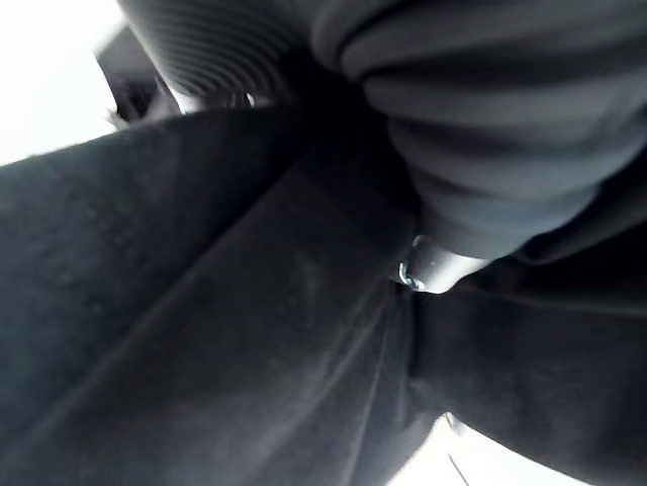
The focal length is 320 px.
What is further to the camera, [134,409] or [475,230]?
[475,230]

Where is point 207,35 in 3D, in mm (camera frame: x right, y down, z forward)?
(-25, -47, 66)

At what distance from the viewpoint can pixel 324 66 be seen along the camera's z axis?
6.9 cm

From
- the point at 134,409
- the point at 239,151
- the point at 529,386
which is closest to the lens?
the point at 134,409

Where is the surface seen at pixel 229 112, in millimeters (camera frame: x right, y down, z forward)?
(-23, -34, 72)

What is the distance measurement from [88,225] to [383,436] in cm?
11.4

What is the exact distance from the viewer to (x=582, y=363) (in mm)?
97

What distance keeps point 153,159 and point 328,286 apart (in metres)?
0.04

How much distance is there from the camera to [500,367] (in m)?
0.11

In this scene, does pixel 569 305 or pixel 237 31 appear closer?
pixel 237 31

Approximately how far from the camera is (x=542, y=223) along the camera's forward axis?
2.67 inches

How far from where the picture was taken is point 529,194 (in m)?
0.06

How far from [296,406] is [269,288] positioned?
0.086 ft

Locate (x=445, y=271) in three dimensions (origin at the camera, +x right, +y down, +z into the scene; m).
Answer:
(0.030, 0.003, 0.084)

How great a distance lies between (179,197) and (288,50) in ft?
0.13

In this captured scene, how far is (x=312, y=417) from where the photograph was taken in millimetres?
77

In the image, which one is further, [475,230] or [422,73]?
[475,230]

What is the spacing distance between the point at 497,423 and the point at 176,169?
0.12 meters

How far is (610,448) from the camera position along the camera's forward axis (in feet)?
0.31

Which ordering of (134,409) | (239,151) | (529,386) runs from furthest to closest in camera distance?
(529,386) → (239,151) → (134,409)

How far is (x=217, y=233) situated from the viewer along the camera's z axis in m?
0.07

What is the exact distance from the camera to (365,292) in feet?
0.26

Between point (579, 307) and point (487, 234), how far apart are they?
0.161ft
